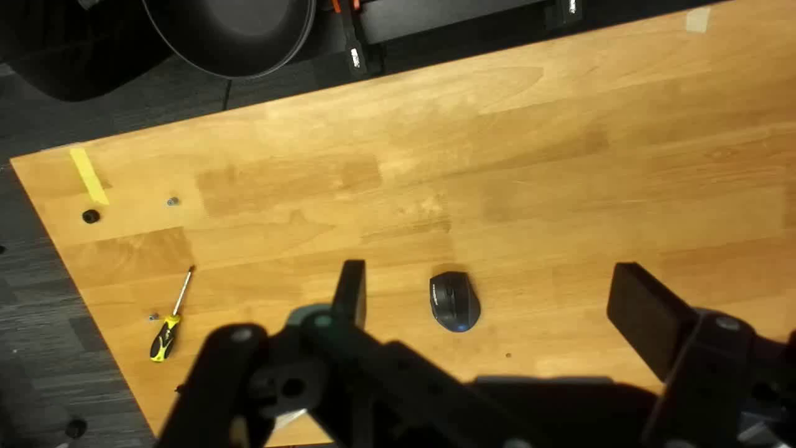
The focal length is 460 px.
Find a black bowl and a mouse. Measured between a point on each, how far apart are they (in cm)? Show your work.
Black bowl: pixel (249, 38), depth ≈ 68.5 cm
Mouse: pixel (454, 301), depth ≈ 66.0 cm
Difference across the image ≈ 49.6 cm
Depth difference = 68.5 − 66.0 = 2.5 cm
Straight-line distance = √(difference across the image² + depth difference²) = √(49.6² + 2.5²) = 49.7 cm
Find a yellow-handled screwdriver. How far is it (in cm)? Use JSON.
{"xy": [167, 336], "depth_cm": 75.5}
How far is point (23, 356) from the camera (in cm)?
182.5
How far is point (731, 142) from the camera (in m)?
0.56
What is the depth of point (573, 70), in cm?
55.2
